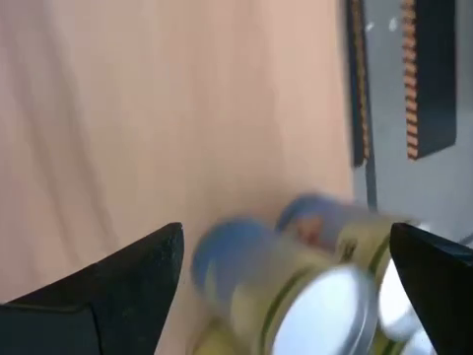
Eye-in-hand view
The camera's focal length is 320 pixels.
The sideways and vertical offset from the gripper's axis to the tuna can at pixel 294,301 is 0.3 centimetres to the right and 3.9 centimetres down.
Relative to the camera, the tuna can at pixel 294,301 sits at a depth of 13.4 centimetres.
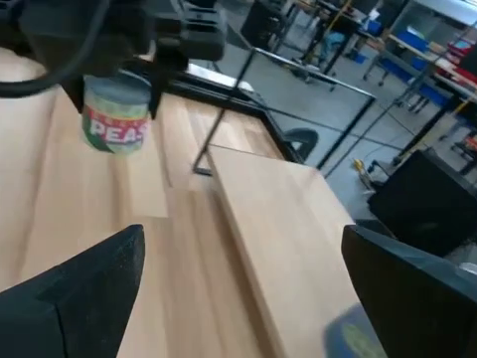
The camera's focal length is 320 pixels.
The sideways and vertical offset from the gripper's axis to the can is 10.0 centimetres to the left and 0.3 centimetres up.
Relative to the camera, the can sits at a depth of 28.2 centimetres.
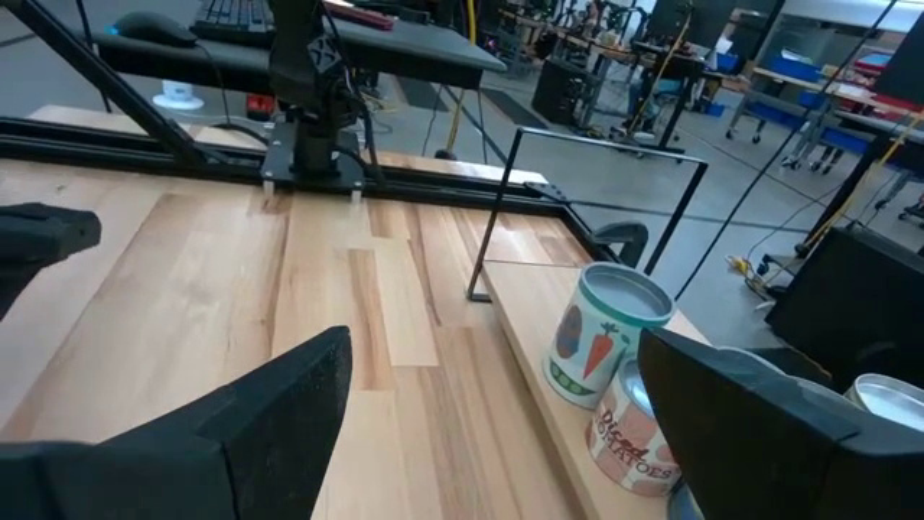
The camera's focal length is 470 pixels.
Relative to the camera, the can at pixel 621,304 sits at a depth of 30.7 centimetres.
